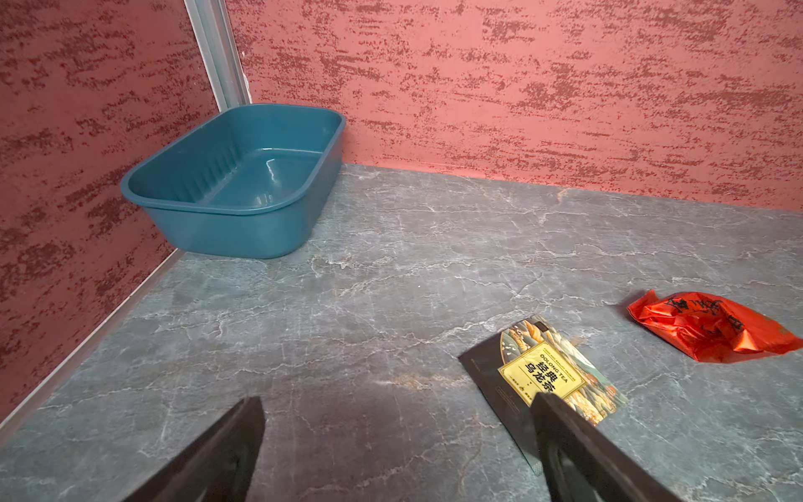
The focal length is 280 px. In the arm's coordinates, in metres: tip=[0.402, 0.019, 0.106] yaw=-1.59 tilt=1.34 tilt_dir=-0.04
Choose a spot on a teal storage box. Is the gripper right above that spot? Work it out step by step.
Teal storage box: at (232, 189)
Where the gripper would land: (387, 487)
Gap right in the picture ≈ -0.205 m
Gap up in the picture ≈ 0.284 m
Picture right, in the arm's axes = (cos(yaw), sin(yaw)) = (cos(-1.59), sin(-1.59)) = (-0.019, -1.000)
Picture up, in the arm's axes = (-sin(yaw), cos(yaw)) = (1.000, -0.019)
Move = gap right · picture right + gap up · picture up = -0.205 · (-0.019, -1.000) + 0.284 · (1.000, -0.019) = (0.288, 0.200) m
Target = tip + move = (0.402, 0.019) + (0.288, 0.200) = (0.690, 0.219) m
Length of the move = √(0.288² + 0.200²) = 0.351 m
Lined up (within 0.02 m)? 0.351 ≥ 0.02, so no
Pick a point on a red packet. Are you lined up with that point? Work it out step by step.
Red packet: at (720, 331)
Where the gripper would land: (387, 487)
Gap right in the picture ≈ 0.245 m
Gap up in the picture ≈ 0.081 m
Picture right, in the arm's axes = (cos(yaw), sin(yaw)) = (cos(-1.59), sin(-1.59)) = (-0.019, -1.000)
Picture up, in the arm's axes = (-sin(yaw), cos(yaw)) = (1.000, -0.019)
Move = gap right · picture right + gap up · picture up = 0.245 · (-0.019, -1.000) + 0.081 · (1.000, -0.019) = (0.076, -0.247) m
Target = tip + move = (0.402, 0.019) + (0.076, -0.247) = (0.478, -0.228) m
Length of the move = √(0.076² + (-0.247)²) = 0.258 m
Lined up (within 0.02 m)? 0.258 ≥ 0.02, so no
